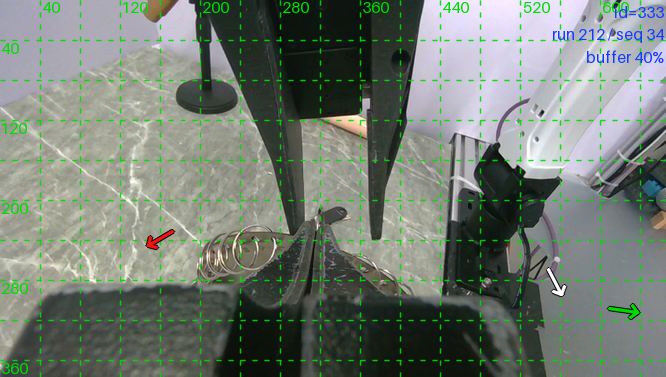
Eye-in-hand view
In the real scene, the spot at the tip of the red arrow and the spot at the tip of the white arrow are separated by 532 millimetres, point to point.
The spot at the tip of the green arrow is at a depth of 454 millimetres.
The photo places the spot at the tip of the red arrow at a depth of 395 millimetres.
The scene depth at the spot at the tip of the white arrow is 453 millimetres.
